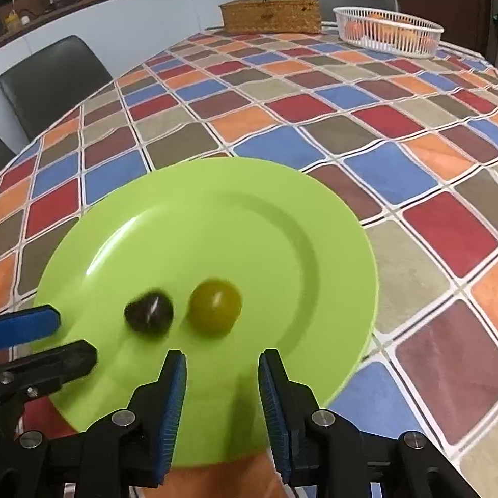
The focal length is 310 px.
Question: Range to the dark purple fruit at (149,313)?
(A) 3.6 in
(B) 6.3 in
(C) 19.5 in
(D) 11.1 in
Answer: B

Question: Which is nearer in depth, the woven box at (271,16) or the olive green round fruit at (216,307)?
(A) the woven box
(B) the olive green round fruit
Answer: B

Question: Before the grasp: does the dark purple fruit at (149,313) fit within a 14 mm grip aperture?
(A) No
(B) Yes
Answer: A

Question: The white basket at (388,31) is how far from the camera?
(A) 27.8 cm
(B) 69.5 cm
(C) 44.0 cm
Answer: C

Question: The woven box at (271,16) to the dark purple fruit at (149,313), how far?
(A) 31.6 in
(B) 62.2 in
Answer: A

